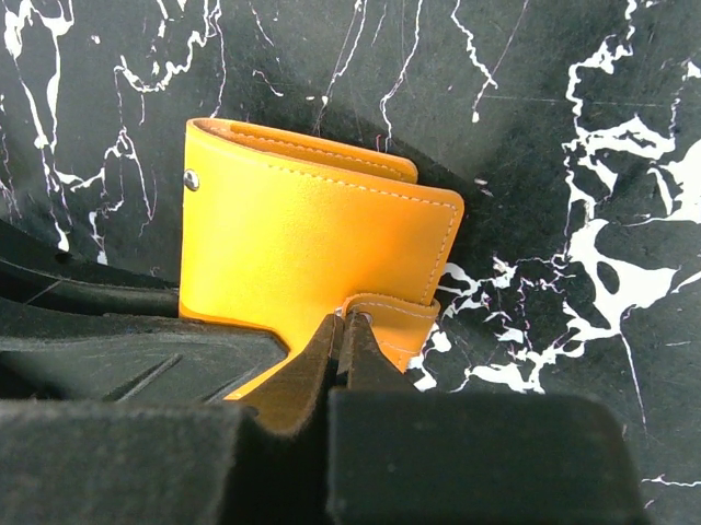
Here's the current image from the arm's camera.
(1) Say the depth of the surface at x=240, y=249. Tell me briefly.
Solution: The camera is 146 millimetres from the surface at x=240, y=249.
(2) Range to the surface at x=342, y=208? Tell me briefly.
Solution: I'd estimate 134 millimetres.
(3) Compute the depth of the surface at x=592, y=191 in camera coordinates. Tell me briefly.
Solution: 118 millimetres, roughly.
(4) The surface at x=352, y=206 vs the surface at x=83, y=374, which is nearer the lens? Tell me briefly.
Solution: The surface at x=352, y=206 is closer.
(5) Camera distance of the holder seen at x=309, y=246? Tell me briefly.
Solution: Roughly 142 millimetres.
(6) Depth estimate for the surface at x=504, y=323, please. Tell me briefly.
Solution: About 148 millimetres from the camera.
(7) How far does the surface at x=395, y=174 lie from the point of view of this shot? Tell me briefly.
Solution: 138 millimetres or so.
